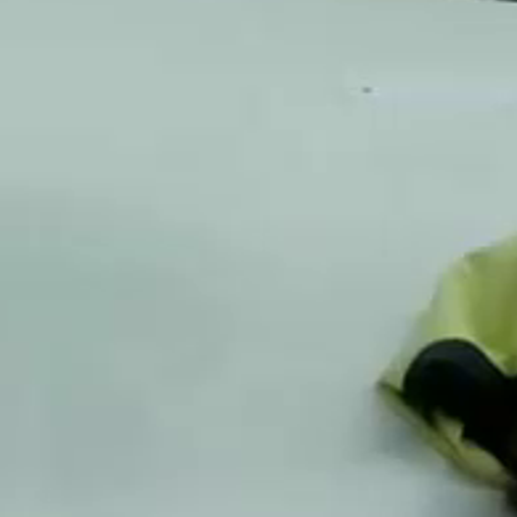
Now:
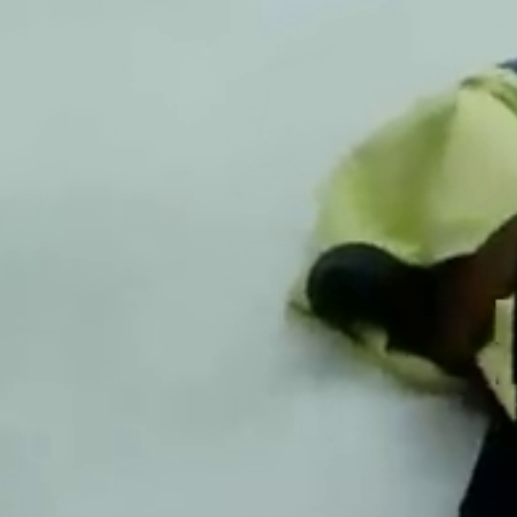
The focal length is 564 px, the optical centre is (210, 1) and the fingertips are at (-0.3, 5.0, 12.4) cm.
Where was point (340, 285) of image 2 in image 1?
[438, 375]
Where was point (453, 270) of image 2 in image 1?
out of view
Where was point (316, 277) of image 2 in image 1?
[419, 363]
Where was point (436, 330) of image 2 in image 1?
[510, 431]
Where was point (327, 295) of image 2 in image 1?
[417, 383]
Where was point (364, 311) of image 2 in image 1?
[446, 403]
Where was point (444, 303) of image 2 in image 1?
out of view
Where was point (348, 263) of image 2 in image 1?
[454, 358]
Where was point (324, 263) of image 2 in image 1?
[430, 353]
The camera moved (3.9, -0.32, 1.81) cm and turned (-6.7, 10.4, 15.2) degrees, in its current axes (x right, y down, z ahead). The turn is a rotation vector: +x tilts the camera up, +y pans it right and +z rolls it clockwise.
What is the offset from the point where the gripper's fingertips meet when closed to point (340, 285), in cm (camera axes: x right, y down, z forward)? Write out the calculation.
Match in image 1: (438, 375)
Lens distortion: too large to triangulate
Estimated depth ≈ 17.8 cm
Right of the camera ≈ 4.6 cm
Down from the camera ≈ 10.0 cm
Offset = (right, down, depth) − fingertips = (4.6, 10.0, 17.8) − (-0.3, 5.0, 12.4) = (4.9, 5.0, 5.4) cm
Would closing now pinch that exact spot? no
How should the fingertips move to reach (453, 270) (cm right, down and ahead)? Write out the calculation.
Match in image 1: out of view, so can't triangulate
Estimated depth ≈ 15.4 cm
Right of the camera ≈ 7.8 cm
Down from the camera ≈ 8.6 cm
Offset = (right, down, depth) − fingertips = (7.8, 8.6, 15.4) − (-0.3, 5.0, 12.4) = (8.1, 3.6, 3.0) cm
Would closing now pinch that exact spot? no
